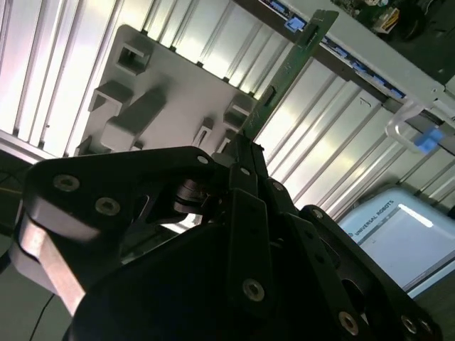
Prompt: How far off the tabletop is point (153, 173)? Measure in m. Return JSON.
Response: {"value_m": 0.308}

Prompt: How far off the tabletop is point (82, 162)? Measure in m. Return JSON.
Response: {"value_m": 0.317}

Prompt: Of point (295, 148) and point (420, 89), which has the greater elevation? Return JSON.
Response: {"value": "point (420, 89)"}

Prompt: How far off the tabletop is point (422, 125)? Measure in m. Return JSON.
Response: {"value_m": 0.140}

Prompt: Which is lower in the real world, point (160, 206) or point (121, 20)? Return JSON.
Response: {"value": "point (121, 20)"}

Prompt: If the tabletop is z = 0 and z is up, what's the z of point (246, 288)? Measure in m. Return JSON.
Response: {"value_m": 0.346}

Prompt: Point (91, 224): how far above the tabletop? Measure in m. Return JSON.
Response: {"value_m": 0.338}

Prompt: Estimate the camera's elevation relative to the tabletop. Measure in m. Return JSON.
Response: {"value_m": 0.388}

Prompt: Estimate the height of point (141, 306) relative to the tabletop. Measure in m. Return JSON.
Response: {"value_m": 0.353}

